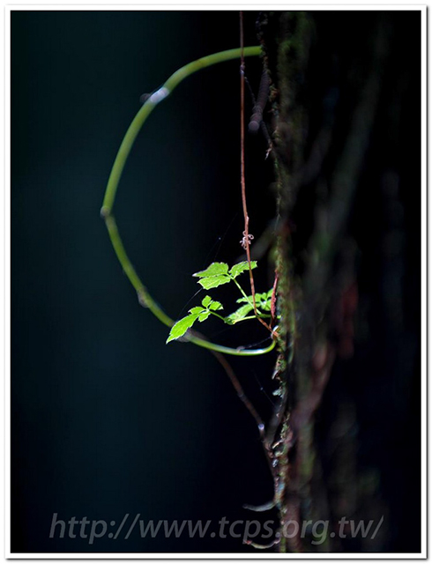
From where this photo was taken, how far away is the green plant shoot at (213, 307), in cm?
about 40.0 cm
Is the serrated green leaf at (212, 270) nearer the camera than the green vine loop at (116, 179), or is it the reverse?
the serrated green leaf
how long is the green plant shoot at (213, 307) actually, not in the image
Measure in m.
about 0.074 m
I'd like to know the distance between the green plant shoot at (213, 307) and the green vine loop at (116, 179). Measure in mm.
about 184 mm
